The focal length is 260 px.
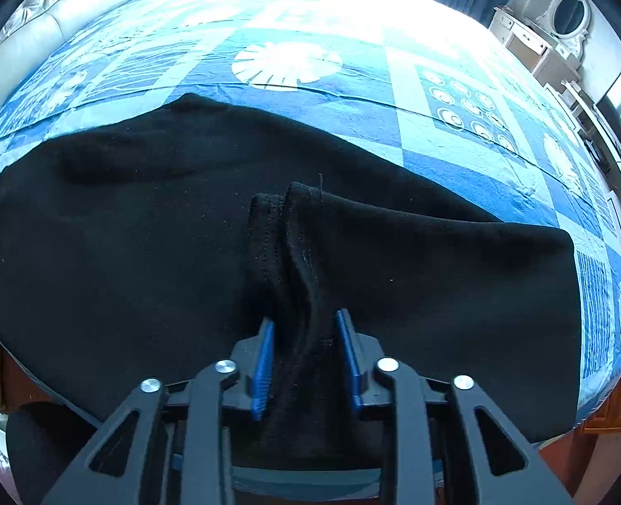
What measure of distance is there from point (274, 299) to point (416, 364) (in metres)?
0.083

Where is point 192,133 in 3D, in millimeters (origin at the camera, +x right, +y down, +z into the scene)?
(-81, -81, 147)

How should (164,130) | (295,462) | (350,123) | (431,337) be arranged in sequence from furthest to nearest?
(350,123), (164,130), (431,337), (295,462)

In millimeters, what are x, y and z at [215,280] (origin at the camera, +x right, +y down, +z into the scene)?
(-49, 14, 124)

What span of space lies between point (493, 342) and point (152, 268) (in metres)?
0.209

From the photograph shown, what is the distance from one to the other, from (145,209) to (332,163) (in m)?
0.120

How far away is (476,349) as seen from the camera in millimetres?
122

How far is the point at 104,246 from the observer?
0.118m

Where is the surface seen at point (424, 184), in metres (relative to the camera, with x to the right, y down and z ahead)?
(0.074, -0.044, 0.150)

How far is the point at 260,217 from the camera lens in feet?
0.420

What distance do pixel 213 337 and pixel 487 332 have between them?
6.25 inches

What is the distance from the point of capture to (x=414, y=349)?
4.76 inches

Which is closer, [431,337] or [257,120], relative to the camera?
[431,337]

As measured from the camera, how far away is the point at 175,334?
11.1cm

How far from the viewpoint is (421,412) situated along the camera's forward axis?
0.054 meters

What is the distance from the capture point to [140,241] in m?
0.124

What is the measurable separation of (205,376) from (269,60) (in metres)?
0.294

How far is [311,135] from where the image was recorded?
151 mm

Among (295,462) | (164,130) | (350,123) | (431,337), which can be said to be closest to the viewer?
(295,462)

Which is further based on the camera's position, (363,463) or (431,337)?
(431,337)

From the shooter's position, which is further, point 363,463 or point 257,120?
point 257,120

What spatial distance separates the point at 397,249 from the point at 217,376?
10.4cm

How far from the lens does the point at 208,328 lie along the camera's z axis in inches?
4.53
